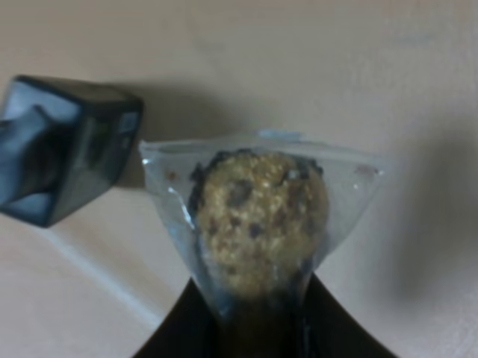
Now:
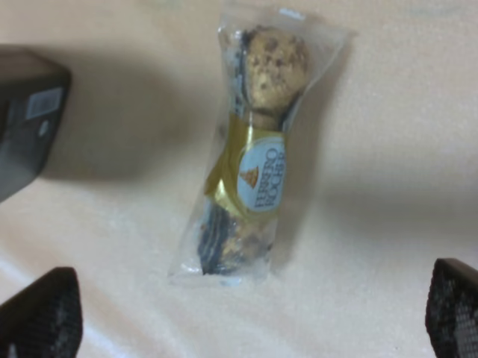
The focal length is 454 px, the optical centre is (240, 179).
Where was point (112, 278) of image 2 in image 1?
[171, 270]
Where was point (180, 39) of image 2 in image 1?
[226, 72]
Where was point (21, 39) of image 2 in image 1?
[105, 78]
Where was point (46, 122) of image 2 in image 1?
[127, 138]
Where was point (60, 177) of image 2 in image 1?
[131, 185]
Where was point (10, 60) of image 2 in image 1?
[104, 90]
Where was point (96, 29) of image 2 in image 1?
[162, 68]
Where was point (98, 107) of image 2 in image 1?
[163, 127]
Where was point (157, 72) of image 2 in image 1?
[209, 98]
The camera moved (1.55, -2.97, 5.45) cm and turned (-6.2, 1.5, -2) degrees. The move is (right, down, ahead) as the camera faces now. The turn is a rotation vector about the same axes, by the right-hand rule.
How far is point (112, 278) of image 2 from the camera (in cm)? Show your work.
Same point in image 1: (171, 270)
Lens distortion: small
With the camera's turn undone = (171, 270) rotated by (6.2, -1.5, 2) degrees = (158, 217)
Parallax in y = 217 - 278 = -61 px
Pixels from centre = 217 - 179 = 38 px
Depth = (focal length * move down - pixels from centre * move ahead) / parallax = (454 * (-2.97) - 38 * 5.45) / (-61) = (-1348.38 - 207.1) / (-61) = -1555.48 / (-61) = 25.5 cm
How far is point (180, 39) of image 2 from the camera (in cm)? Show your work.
Same point in image 1: (226, 72)
Lens distortion: small
With the camera's turn undone = (226, 72) rotated by (6.2, -1.5, 2) degrees = (218, 18)
Parallax in x = 218 - 180 = 38 px
Pixels from centre = 218 - 240 = -22 px
Depth = (focal length * move right - pixels from centre * move ahead) / parallax = (454 * 1.55 - (-22) * 5.45) / 38 = (703.7 - (-119.9)) / 38 = 823.6 / 38 = 21.7 cm
